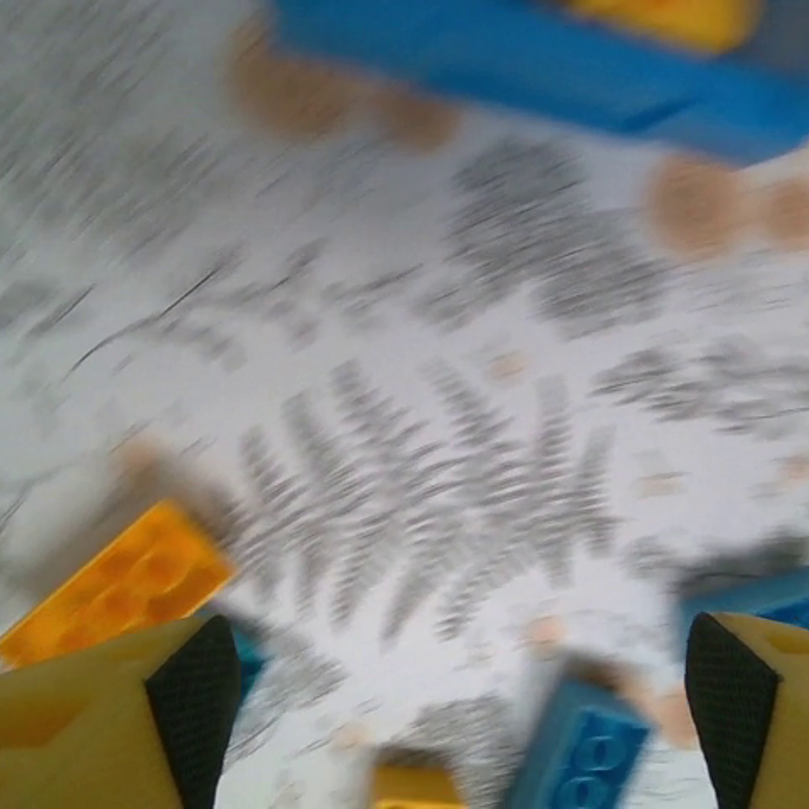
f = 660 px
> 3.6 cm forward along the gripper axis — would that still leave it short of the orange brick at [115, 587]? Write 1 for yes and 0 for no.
1
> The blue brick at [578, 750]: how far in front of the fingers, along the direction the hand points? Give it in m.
0.083 m.
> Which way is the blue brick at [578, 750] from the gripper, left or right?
Right.
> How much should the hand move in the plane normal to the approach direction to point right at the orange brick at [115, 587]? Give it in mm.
Left: 100 mm / down: 60 mm.
